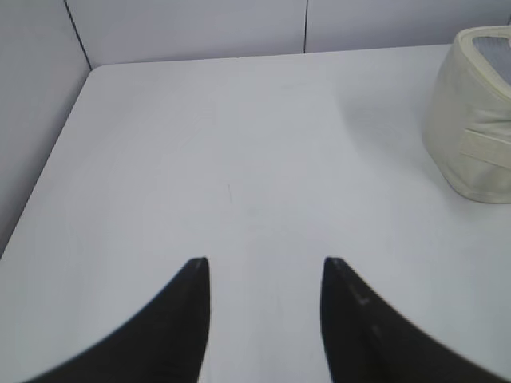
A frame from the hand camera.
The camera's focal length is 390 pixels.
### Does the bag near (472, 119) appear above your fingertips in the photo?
Yep

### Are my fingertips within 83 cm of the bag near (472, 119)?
Yep

